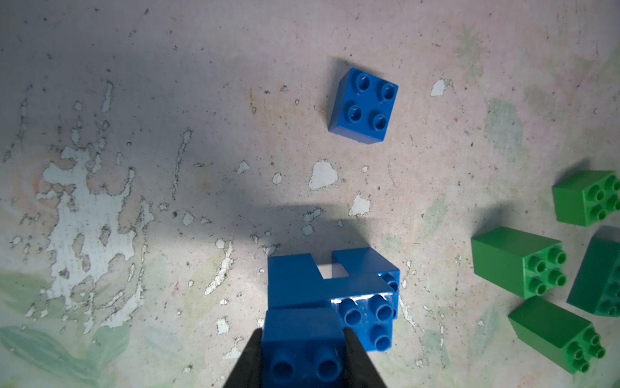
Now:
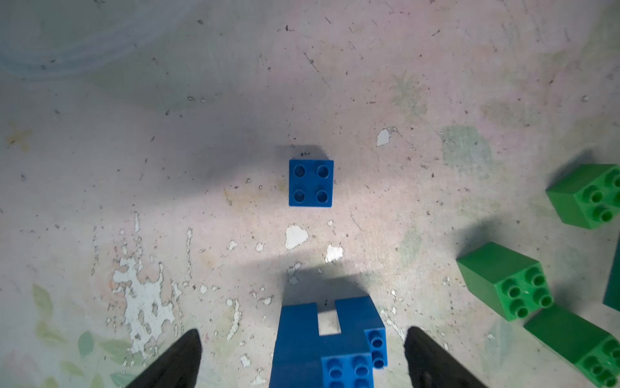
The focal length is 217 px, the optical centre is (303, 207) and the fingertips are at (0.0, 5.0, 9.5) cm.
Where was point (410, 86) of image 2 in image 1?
[474, 42]
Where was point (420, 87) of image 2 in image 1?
[483, 48]
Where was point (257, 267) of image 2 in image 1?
[268, 204]
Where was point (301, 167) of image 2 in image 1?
[367, 78]
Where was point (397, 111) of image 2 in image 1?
[457, 65]
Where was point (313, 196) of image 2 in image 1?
[369, 120]
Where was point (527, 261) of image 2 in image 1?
[549, 240]
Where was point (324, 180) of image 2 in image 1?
[387, 103]
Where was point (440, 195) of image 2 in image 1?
[473, 167]
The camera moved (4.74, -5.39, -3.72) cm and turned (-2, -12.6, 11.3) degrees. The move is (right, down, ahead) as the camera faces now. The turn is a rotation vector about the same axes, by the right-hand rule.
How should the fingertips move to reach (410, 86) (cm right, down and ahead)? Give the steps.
Same point in image 1: (474, 42)
Lens distortion: small
With the camera's turn undone = (474, 42) rotated by (2, 12.6, -11.3) degrees = (527, -54)
Parallax in y = -54 - 86 = -140 px
Pixels from centre = -54 - 207 = -261 px
Depth = (focal length * move down - pixels from centre * move ahead) / parallax = (217 * (-5.39) - (-261) * (-3.72)) / (-140) = (-1169.63 - 970.92) / (-140) = -2140.55 / (-140) = 15.3 cm
Right of the camera ≈ 7.6 cm
Down from the camera ≈ -8.0 cm
Offset = (right, down, depth) - fingertips = (7.6, -8.0, 15.3) - (0.0, 5.0, 9.5) = (7.6, -13.0, 5.8) cm
Between the fingers? no
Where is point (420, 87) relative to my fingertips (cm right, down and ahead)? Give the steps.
Same point in image 1: (483, 48)
Lens distortion: small
With the camera's turn undone = (483, 48) rotated by (2, 12.6, -11.3) degrees = (542, -51)
Parallax in y = -51 - 87 = -138 px
Pixels from centre = -51 - 207 = -258 px
Depth = (focal length * move down - pixels from centre * move ahead) / parallax = (217 * (-5.39) - (-258) * (-3.72)) / (-138) = (-1169.63 - 959.76) / (-138) = -2129.39 / (-138) = 15.4 cm
Right of the camera ≈ 8.4 cm
Down from the camera ≈ -7.9 cm
Offset = (right, down, depth) - fingertips = (8.4, -7.9, 15.4) - (0.0, 5.0, 9.5) = (8.4, -12.9, 5.9) cm
Between the fingers? no
